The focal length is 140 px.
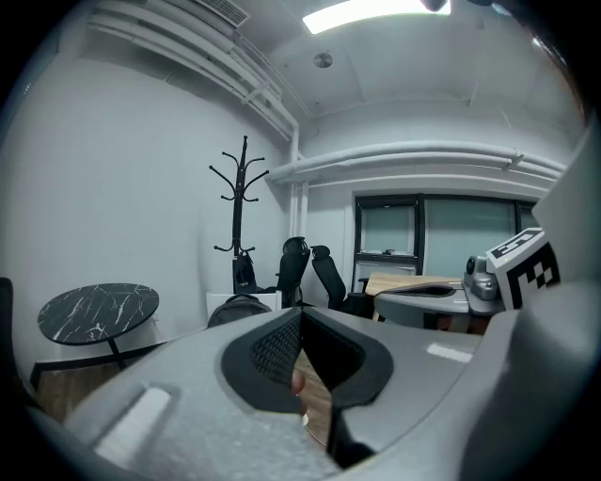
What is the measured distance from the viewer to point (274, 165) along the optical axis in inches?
84.41

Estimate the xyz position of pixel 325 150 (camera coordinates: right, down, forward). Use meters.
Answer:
(0.371, -1.323, 1.851)

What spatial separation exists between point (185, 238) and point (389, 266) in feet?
8.334

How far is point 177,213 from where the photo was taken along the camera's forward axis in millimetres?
1058

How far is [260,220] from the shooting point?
6.495 feet

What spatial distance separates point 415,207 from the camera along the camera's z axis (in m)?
1.684

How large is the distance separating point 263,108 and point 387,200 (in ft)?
6.950

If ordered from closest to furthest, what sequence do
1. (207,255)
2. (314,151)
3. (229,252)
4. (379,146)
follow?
1. (379,146)
2. (207,255)
3. (229,252)
4. (314,151)

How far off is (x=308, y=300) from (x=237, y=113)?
2.968m

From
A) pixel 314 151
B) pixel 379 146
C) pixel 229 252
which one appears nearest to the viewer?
pixel 379 146

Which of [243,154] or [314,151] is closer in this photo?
[243,154]

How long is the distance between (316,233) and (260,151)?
1512 millimetres

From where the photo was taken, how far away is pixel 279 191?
231.8 centimetres

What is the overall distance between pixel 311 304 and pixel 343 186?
74.35 inches

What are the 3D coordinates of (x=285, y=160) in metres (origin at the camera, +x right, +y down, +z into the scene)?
(-0.275, -1.461, 2.378)

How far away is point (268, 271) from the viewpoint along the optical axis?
83.20 inches

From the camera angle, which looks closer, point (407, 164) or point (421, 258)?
point (407, 164)

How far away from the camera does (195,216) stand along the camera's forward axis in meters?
1.211

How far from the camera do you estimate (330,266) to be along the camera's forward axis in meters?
1.678

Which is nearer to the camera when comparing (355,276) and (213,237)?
(213,237)

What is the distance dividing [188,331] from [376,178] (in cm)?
287.8

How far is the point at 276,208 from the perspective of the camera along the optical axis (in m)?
2.253

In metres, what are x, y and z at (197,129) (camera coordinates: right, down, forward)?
(-1.082, -1.168, 1.065)
